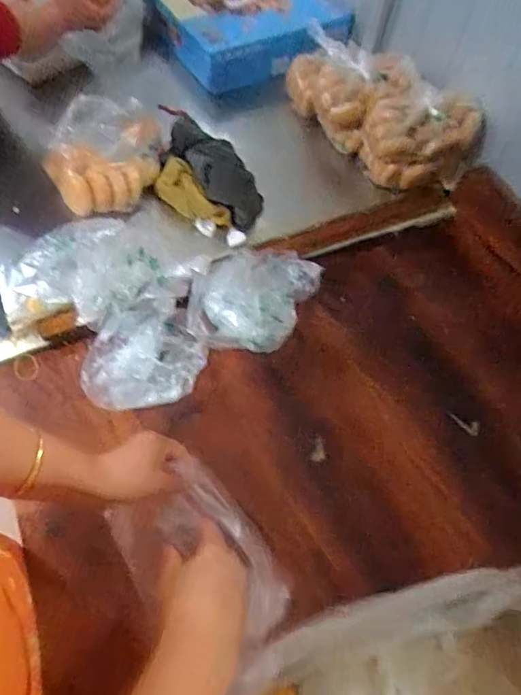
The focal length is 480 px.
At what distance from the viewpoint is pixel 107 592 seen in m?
0.611

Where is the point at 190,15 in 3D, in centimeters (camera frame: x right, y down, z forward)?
(-14.6, -68.8, 98.6)

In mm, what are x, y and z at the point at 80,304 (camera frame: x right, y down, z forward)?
(-253, -60, 669)

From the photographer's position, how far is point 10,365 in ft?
2.309

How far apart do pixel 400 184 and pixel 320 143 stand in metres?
0.213

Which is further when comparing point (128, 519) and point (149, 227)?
point (149, 227)

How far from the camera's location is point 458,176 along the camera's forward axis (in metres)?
0.824

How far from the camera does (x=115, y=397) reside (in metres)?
0.650

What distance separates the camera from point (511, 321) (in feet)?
2.495

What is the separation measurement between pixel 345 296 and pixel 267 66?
1.709 ft

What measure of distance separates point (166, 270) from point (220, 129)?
0.534m

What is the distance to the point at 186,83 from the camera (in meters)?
1.092

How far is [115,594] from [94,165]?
0.649 meters

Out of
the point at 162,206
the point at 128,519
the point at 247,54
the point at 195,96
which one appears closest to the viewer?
the point at 128,519

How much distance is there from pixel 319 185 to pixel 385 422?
0.599 meters

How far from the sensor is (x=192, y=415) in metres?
0.672

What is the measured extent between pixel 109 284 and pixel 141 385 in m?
0.169

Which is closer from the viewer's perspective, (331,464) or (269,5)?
(331,464)

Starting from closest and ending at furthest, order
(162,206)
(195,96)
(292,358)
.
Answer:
1. (292,358)
2. (162,206)
3. (195,96)

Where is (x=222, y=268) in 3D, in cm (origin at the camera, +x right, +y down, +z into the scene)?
(-5.8, -12.1, 72.5)

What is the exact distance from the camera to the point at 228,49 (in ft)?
3.134

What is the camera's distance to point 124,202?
0.818 metres
